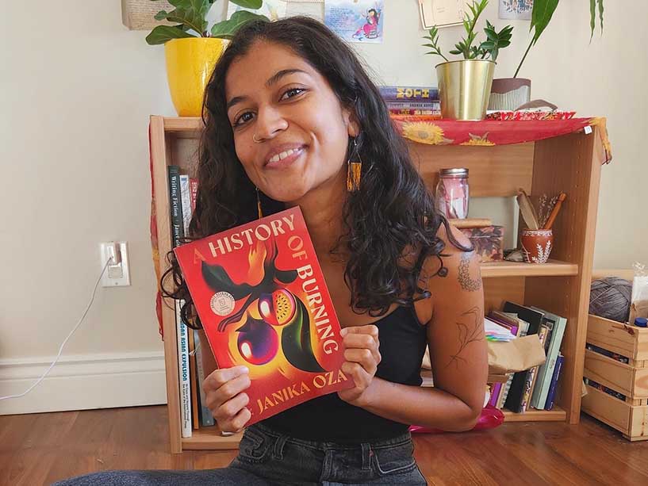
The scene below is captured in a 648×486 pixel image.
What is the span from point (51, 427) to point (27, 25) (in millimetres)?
1228

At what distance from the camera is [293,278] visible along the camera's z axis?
660 mm

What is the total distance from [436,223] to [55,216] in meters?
1.26

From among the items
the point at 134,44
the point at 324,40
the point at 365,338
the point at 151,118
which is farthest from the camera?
the point at 134,44

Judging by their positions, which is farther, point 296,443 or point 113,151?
point 113,151

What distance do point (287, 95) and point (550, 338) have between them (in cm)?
122

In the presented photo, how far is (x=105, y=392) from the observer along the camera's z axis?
1604 mm

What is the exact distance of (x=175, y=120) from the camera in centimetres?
123

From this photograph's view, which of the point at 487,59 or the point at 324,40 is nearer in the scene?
the point at 324,40

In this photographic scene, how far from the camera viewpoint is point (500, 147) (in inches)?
65.1

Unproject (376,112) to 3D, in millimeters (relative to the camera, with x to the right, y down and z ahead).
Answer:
(87, -217, 799)

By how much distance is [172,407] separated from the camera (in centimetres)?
132

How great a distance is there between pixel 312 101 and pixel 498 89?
99 cm

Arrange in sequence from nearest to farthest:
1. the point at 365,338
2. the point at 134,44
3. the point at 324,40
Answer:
the point at 365,338 < the point at 324,40 < the point at 134,44

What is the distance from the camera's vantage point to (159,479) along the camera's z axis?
693 mm

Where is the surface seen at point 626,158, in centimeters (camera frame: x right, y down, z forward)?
(108, -30, 172)

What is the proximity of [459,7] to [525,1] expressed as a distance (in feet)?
0.77

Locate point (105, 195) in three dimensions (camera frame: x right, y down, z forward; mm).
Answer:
(-703, -153, 1537)

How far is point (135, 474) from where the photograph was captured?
2.26 ft

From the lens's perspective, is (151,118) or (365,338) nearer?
(365,338)

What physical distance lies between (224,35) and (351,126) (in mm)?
675

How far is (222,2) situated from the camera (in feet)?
4.89

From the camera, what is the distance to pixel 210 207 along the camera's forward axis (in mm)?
864
